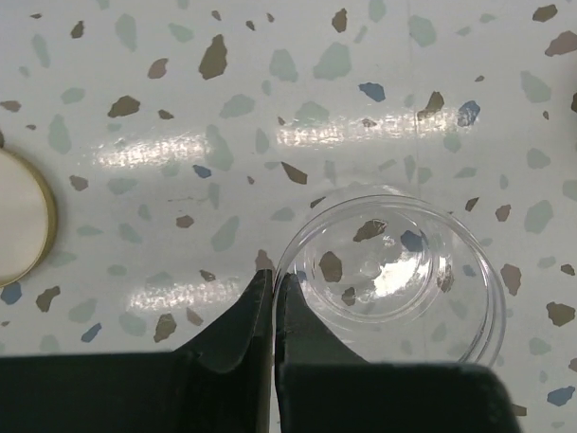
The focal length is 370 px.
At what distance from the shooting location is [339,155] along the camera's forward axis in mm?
215

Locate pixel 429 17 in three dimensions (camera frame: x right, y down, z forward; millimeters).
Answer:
(79, -112, 203)

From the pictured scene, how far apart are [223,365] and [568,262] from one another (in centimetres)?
24.4

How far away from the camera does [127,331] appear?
0.231 m

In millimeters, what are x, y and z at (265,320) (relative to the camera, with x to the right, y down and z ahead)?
(-6, 26, 94)

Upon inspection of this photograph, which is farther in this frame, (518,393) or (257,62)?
(518,393)

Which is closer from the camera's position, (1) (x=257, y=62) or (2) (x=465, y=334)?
(1) (x=257, y=62)

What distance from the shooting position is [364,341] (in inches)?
9.05

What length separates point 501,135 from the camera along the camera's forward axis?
0.212 m

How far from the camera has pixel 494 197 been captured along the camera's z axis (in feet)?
0.712

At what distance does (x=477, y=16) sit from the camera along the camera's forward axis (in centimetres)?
20.3

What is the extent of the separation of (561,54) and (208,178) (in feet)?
0.704

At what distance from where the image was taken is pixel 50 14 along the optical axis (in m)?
0.206

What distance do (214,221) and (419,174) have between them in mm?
124

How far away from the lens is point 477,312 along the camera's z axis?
22.7 centimetres

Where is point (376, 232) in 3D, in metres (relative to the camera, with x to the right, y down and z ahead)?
(0.053, 0.010, 0.220)

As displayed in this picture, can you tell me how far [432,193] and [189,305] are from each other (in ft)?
0.533

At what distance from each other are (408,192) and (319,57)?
0.306ft

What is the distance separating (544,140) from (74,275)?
0.962ft

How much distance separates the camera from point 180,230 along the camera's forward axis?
222 millimetres
